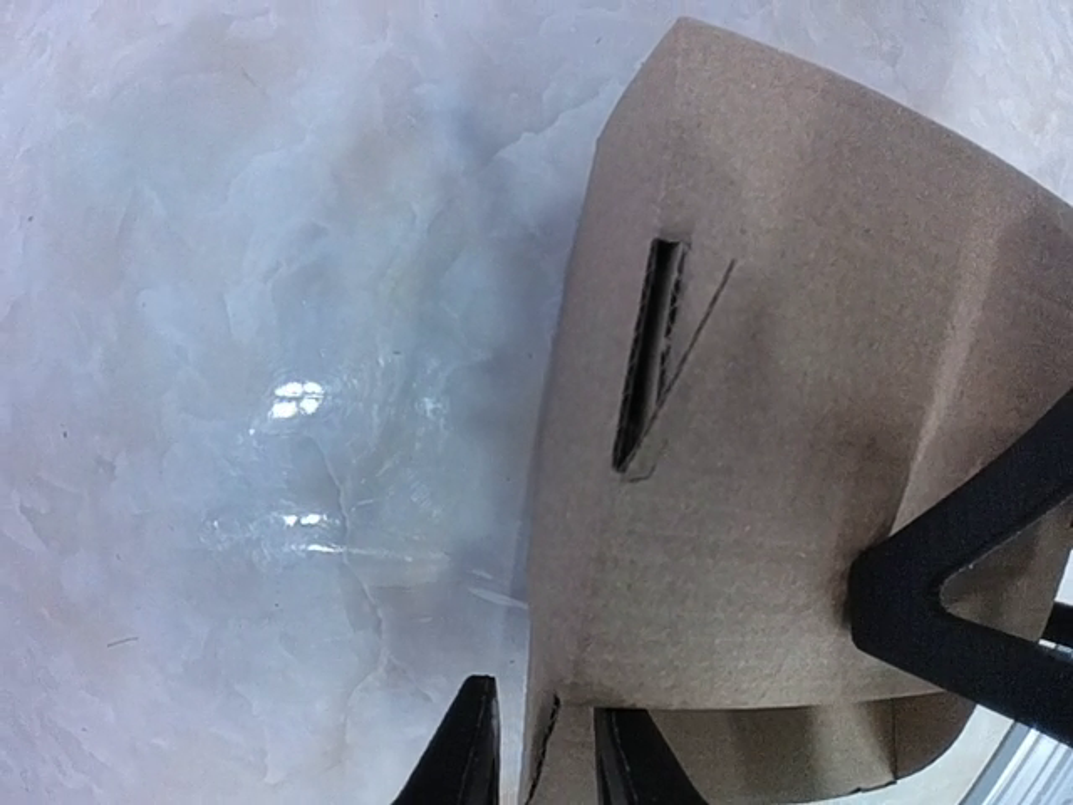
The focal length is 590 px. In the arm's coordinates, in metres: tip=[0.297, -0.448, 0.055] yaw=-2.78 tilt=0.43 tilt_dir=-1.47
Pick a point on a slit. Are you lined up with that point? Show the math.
Slit: pixel (661, 294)
Where the gripper would land: (545, 696)
Gap right in the picture ≈ 0.013 m
Gap up in the picture ≈ 0.066 m
Picture right, in the arm's axes = (cos(yaw), sin(yaw)) = (cos(-2.78), sin(-2.78)) = (-0.935, -0.354)
Picture up, in the arm's axes = (-sin(yaw), cos(yaw)) = (0.354, -0.935)
Move = gap right * picture right + gap up * picture up = 0.013 * (-0.935, -0.354) + 0.066 * (0.354, -0.935) = (0.011, -0.066) m
Target = tip + move = (0.297, -0.448) + (0.011, -0.066) = (0.308, -0.514) m
Distance to move = sqrt(0.011^2 + (-0.066)^2) = 0.067 m
Lined up (within 0.02 m)? 0.067 >= 0.02, so no
